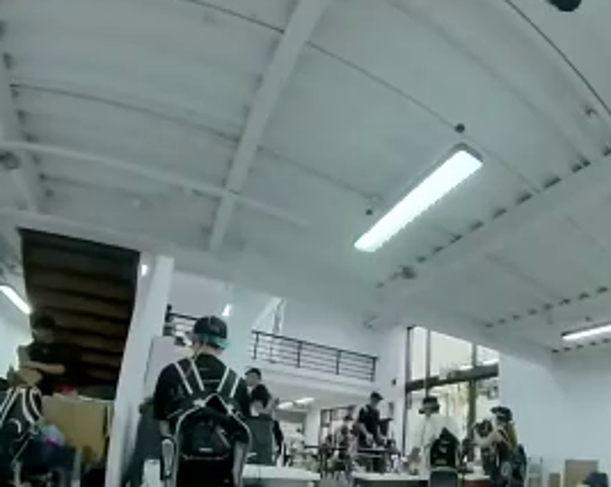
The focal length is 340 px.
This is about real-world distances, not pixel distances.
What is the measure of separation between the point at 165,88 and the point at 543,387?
6.315 meters

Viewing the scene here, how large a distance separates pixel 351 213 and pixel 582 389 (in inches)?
186.47

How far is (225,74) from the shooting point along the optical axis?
6.768 feet

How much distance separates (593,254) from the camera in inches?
106.35

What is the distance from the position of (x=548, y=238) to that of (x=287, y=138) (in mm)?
2293

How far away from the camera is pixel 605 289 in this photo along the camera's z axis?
309.1 cm

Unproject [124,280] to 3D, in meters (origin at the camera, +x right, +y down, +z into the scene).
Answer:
(-2.011, 0.300, 3.781)

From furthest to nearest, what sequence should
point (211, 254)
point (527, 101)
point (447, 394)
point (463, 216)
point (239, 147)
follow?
point (447, 394), point (211, 254), point (463, 216), point (239, 147), point (527, 101)

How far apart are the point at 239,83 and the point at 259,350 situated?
144.93 inches

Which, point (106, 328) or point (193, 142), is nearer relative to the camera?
point (193, 142)

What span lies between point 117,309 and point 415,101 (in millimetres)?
3607

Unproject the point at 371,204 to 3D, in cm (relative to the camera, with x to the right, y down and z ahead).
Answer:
(51.8, -32.2, 284.6)

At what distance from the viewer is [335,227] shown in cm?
317.1

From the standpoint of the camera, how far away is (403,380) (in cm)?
478.1

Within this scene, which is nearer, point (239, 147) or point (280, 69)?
point (280, 69)

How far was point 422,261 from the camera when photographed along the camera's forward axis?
3363 millimetres

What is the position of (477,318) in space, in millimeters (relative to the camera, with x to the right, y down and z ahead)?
(2373, 927, 4374)

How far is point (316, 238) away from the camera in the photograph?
132.59 inches

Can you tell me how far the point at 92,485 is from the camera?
92.61 inches

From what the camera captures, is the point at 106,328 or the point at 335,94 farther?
the point at 106,328

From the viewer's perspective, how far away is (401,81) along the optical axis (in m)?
1.929

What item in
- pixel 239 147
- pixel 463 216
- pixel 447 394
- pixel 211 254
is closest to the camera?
pixel 239 147

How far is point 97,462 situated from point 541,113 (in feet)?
12.959
